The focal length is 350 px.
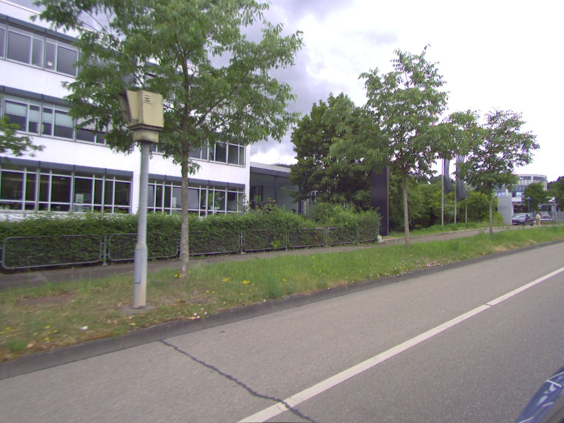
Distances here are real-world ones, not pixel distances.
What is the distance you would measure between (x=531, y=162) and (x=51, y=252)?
66.2ft

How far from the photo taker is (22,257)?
30.3 ft

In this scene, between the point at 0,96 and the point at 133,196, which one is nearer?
the point at 0,96

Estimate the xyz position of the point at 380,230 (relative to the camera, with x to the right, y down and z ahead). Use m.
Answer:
(5.53, 1.03, 19.80)

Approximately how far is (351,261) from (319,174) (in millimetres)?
16390

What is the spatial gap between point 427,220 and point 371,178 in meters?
18.7

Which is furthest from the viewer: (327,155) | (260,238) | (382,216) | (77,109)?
(382,216)

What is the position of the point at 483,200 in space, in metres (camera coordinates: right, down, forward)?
(19.05, -1.03, 33.47)

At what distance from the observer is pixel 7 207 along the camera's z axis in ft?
62.6

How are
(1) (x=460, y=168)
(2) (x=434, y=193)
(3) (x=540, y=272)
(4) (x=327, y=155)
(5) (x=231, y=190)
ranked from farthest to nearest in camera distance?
(2) (x=434, y=193) > (5) (x=231, y=190) > (1) (x=460, y=168) > (4) (x=327, y=155) > (3) (x=540, y=272)

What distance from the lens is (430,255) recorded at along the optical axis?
10215 millimetres

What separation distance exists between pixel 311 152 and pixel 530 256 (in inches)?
599

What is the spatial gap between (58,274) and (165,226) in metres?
3.69

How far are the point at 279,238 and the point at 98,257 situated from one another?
23.4 ft

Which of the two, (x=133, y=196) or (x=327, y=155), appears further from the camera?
(x=133, y=196)

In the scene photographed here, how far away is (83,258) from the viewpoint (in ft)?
32.8

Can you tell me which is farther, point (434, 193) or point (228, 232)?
point (434, 193)

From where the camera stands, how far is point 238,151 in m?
28.4

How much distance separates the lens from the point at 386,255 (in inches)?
387

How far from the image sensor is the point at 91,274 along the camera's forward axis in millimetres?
7817

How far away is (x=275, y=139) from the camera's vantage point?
7773 mm

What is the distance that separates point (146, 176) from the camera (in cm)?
484

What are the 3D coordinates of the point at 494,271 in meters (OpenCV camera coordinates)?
(5.36, 1.46, 8.92)
